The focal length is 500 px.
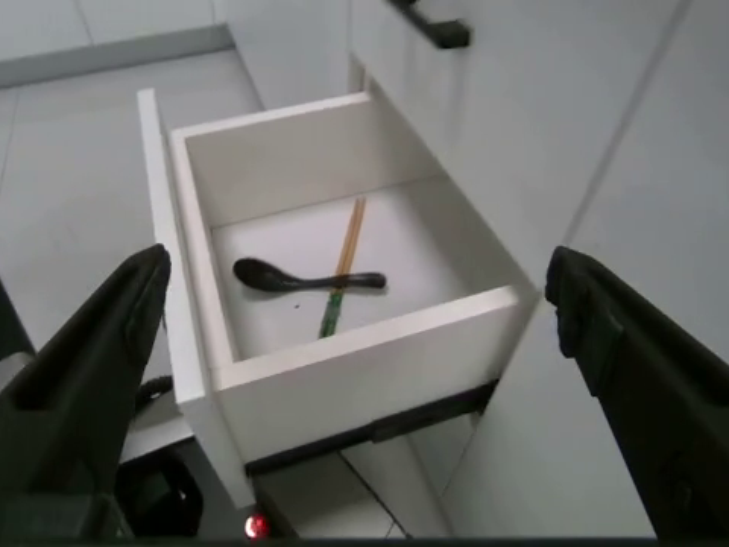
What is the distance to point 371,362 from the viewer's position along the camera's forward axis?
1.179 feet

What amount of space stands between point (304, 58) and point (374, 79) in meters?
0.27

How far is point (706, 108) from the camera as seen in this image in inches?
7.88

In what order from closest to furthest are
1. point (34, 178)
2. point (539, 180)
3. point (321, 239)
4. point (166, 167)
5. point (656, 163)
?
point (656, 163), point (539, 180), point (166, 167), point (321, 239), point (34, 178)

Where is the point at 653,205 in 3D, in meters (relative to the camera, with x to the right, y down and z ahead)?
(0.131, -0.031, 0.236)

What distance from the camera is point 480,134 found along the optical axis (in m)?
0.35

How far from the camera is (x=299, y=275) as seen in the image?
56.1 centimetres

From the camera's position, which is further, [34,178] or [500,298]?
[34,178]

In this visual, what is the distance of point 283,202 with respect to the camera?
23.97 inches

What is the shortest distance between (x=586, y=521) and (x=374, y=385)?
0.17 meters

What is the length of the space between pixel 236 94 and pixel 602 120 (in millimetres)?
1170

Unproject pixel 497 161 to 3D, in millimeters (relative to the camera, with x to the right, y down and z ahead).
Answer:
(89, -76, 347)

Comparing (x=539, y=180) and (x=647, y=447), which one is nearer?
(x=647, y=447)

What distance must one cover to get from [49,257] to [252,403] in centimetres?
94.5

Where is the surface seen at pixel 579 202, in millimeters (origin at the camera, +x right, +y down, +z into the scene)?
(117, -39, 282)

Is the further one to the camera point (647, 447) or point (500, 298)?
point (500, 298)

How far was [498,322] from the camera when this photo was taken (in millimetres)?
376

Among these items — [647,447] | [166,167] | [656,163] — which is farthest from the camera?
[166,167]

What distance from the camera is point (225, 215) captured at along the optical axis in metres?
0.59

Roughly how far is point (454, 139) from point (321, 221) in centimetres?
25.2

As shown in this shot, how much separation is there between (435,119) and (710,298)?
0.25m

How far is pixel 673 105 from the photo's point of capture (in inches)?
8.40

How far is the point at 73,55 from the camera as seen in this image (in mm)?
1418
